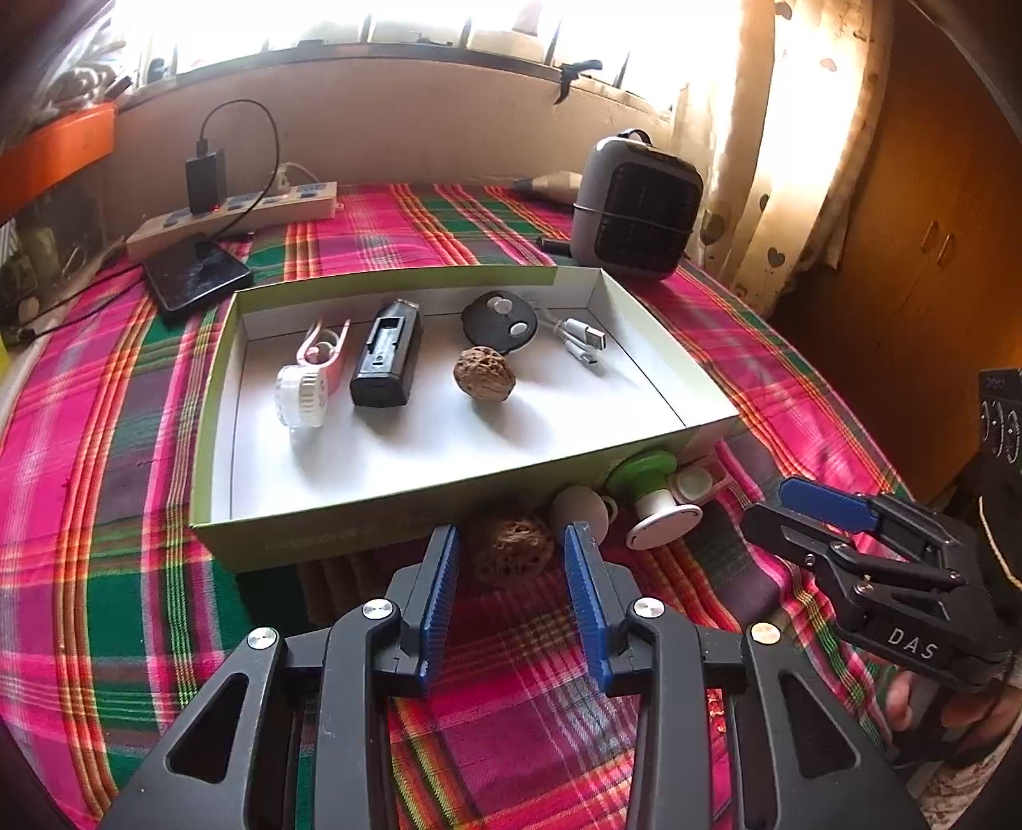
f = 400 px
To get rid of the white cap near (301, 399) with a single half-width crop, which side should I cut away, right or left? -> left
With zero at the image's left edge, would a horizontal ruler reading at the phone near (195, 278) exceed one at the grey fan heater near (636, 208)? -> no
If the grey fan heater near (636, 208) rolls and bumps the phone near (195, 278), does the phone near (195, 278) get pushed left or right as the camera sees it? -> left
